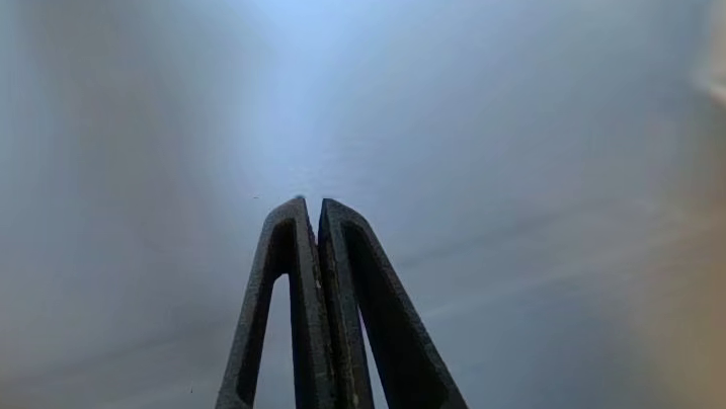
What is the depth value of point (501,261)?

486 mm

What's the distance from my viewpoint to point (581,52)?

416 mm

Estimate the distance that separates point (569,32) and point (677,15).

64 mm

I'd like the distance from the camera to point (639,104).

447 mm

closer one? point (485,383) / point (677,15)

point (677,15)

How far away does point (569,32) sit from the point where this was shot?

408 mm

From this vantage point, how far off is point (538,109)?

428 mm

